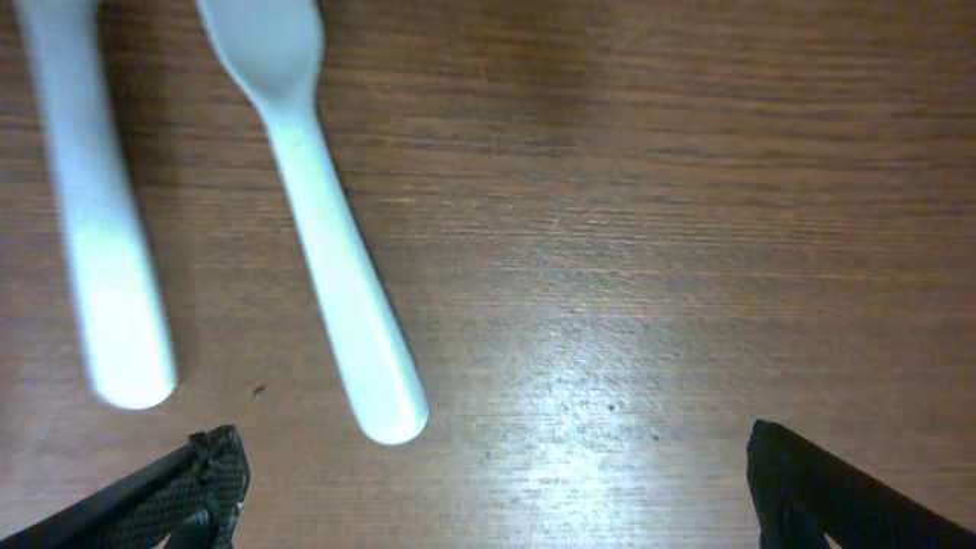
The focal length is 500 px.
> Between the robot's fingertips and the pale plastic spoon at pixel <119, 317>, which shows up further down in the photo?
The robot's fingertips.
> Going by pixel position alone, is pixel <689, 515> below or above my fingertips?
Below.
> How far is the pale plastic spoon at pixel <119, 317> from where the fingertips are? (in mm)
108 millimeters.
